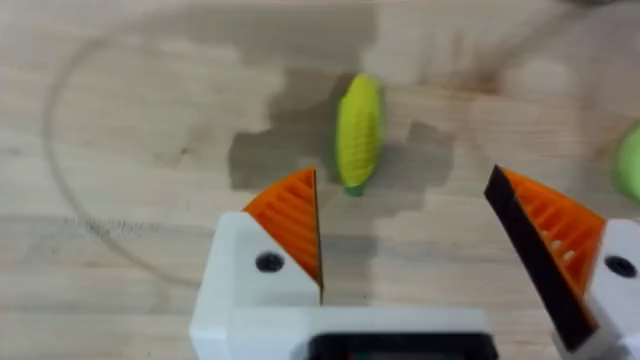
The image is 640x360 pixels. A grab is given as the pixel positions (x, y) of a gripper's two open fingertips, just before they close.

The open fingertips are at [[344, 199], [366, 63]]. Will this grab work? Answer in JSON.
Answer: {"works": true}

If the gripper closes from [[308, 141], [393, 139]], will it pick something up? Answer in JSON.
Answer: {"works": true}

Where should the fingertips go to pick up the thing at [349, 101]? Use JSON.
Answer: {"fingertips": [[314, 136], [388, 135]]}

